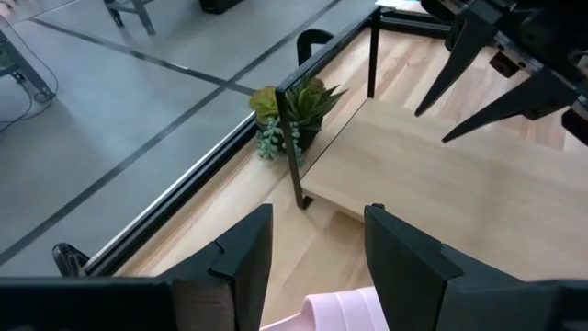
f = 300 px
Applying a synthetic depth-of-field filter focused right near the lens, which would lose less detail, the pink slide seen at (345, 311) or the small potted plant seen at (310, 99)? -> The pink slide.
Applying a synthetic depth-of-field filter focused right near the lens, which would lose more detail, the small potted plant seen at (310, 99) or the pink slide seen at (345, 311)? -> The small potted plant.
